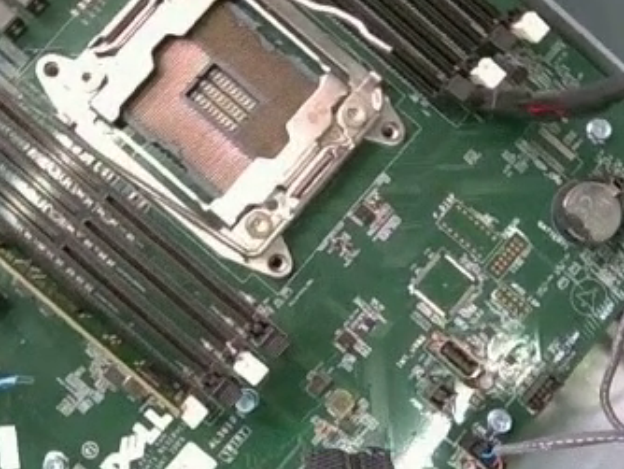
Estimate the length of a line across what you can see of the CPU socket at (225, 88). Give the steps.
True size ≈ 8.3 cm
Endpoints: (129, 6), (329, 177)
Size in pixels = sqrt((329 - 129)^2 + (177 - 6)^2) = 263 px
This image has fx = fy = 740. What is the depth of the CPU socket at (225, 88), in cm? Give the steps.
Distance = focal length * true size / size in pixels = 740 * 8.3 / 263 = 23.4 cm
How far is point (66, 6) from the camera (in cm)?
23.4
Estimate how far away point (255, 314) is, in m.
0.23
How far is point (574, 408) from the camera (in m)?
0.25
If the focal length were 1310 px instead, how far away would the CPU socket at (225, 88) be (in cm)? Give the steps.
Distance = focal length * true size / size in pixels = 1310 * 8.3 / 263 = 41.3 cm
